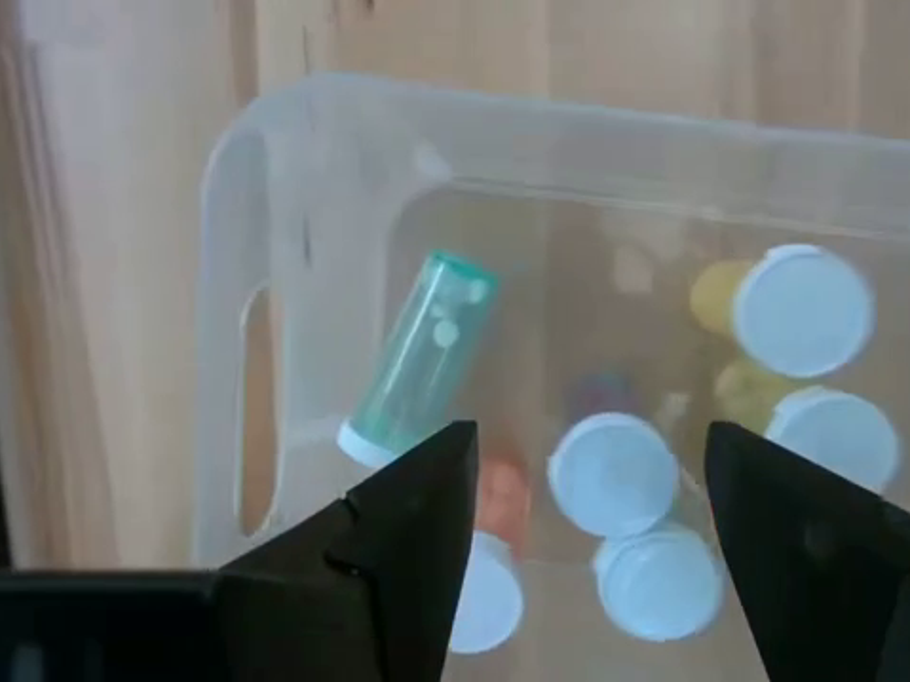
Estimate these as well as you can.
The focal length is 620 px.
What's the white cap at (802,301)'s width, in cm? 2.8 centimetres
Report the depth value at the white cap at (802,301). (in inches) 4.9 inches
